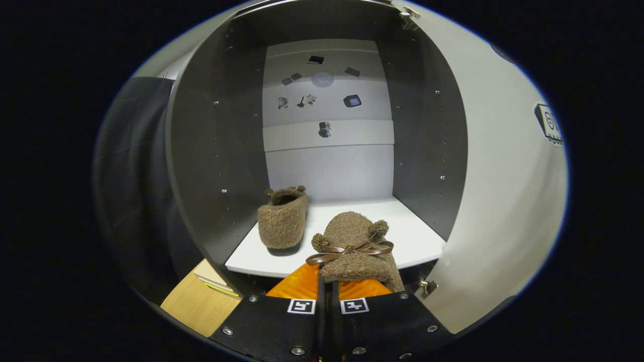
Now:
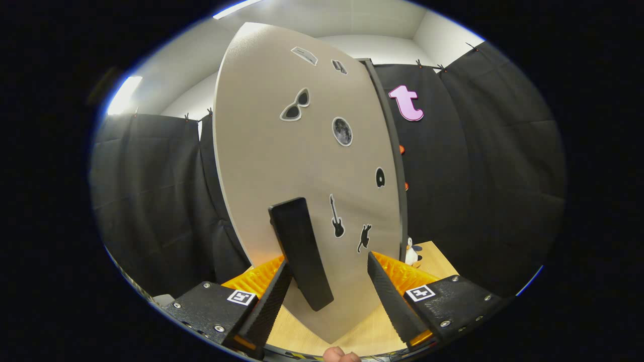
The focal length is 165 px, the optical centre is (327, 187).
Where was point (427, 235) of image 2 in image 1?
hidden
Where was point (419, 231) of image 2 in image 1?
hidden
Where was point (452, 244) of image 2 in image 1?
hidden
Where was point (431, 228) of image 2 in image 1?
hidden
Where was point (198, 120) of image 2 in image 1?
[173, 80]
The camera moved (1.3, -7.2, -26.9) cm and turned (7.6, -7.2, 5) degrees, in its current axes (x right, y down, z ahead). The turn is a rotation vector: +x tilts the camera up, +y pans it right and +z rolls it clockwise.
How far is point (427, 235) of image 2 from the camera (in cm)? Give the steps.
Same point in image 1: hidden, so can't triangulate
Estimated depth ~ 75.5 cm
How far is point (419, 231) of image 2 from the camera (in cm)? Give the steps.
Same point in image 1: hidden, so can't triangulate
Estimated depth ~ 76.5 cm
